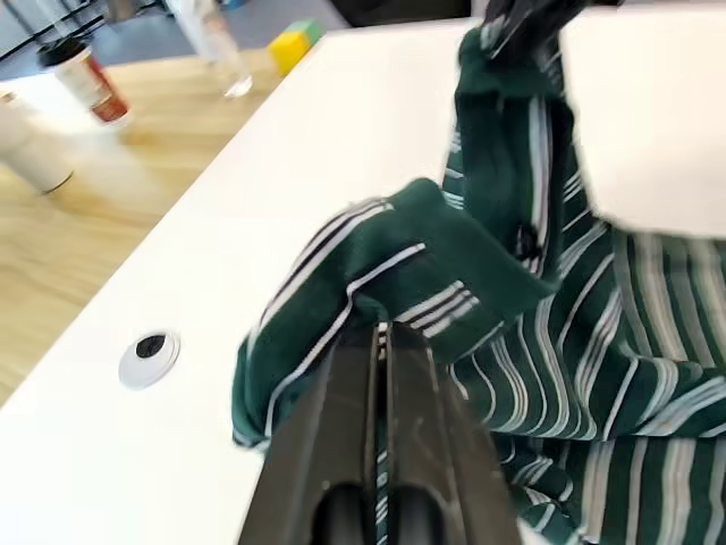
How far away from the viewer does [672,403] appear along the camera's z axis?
0.193 meters

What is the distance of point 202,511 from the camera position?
237 mm

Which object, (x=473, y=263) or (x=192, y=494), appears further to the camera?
(x=192, y=494)

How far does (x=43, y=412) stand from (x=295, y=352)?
35.7cm

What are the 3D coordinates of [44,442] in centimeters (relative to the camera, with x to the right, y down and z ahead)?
(-28.0, 12.5, 29.0)

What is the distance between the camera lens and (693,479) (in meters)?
0.181

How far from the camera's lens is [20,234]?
49.8 cm

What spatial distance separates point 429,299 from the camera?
105 millimetres

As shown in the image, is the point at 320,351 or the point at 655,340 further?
the point at 655,340

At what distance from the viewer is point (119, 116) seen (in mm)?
595

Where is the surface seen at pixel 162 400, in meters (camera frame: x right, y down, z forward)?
(-0.175, 0.087, 0.288)

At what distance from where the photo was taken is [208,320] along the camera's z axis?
1.062 feet

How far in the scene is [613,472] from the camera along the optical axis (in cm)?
19.0

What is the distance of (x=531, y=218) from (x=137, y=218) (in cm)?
49.0

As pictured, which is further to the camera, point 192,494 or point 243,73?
point 243,73

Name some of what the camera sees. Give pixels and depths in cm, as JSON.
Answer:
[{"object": "yellow block", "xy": [298, 38], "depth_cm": 56.2}, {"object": "T-shirt", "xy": [431, 285], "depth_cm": 10.5}]

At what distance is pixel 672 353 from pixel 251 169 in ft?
1.477

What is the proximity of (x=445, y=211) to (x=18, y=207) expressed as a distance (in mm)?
742
